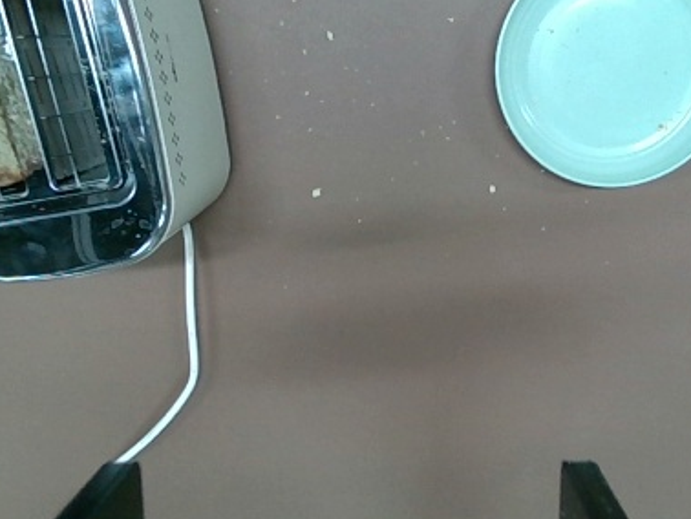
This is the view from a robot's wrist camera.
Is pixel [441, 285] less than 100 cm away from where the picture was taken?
yes
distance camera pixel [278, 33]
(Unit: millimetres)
577 mm from the camera.
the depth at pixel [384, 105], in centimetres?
About 58.8 cm from the camera.
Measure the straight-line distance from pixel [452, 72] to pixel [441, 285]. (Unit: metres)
My estimate is 0.188 m.
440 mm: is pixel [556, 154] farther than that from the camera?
yes
